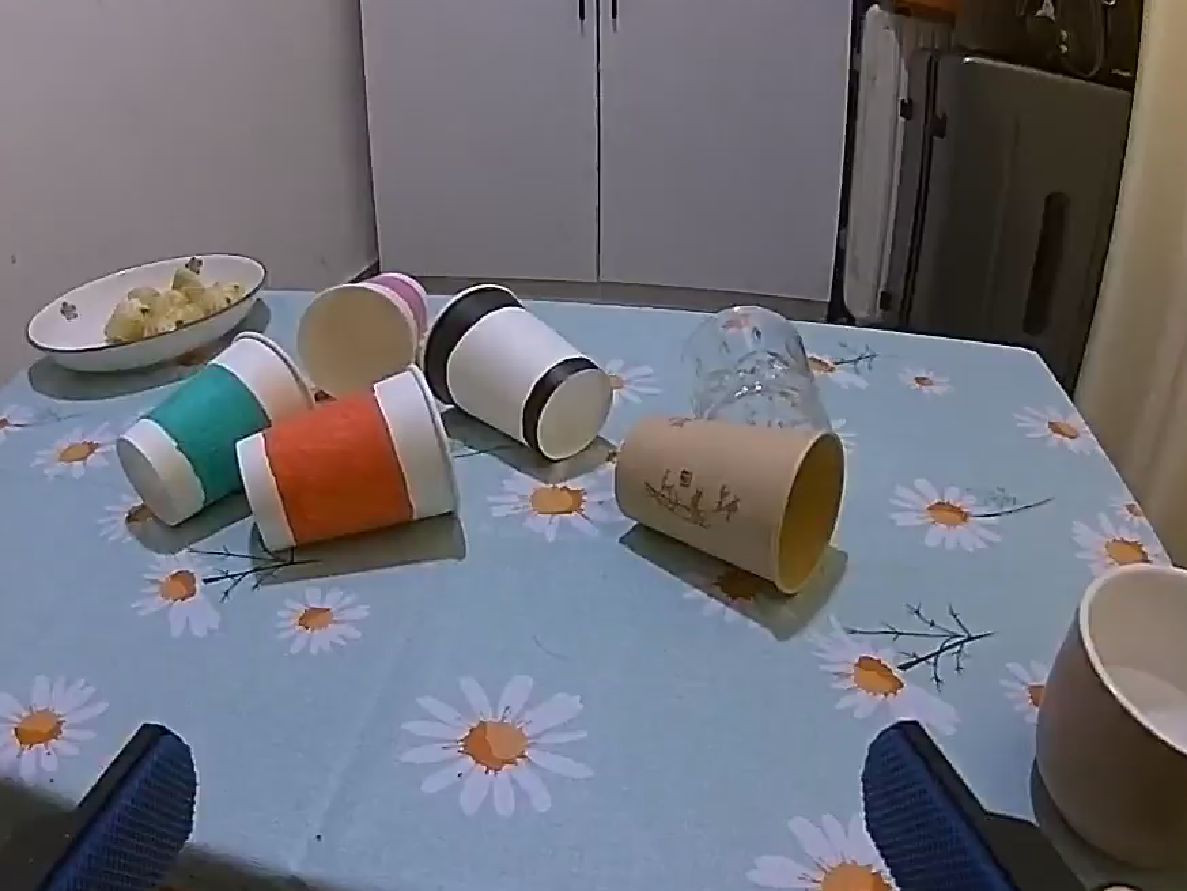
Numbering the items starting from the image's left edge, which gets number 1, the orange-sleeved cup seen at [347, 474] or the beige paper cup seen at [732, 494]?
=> the orange-sleeved cup
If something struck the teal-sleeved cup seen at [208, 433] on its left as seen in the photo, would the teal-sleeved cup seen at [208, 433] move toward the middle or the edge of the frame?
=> the middle
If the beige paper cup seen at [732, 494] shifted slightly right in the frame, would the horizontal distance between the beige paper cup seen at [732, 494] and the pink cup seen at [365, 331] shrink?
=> no
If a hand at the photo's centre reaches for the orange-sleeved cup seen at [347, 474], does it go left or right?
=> left
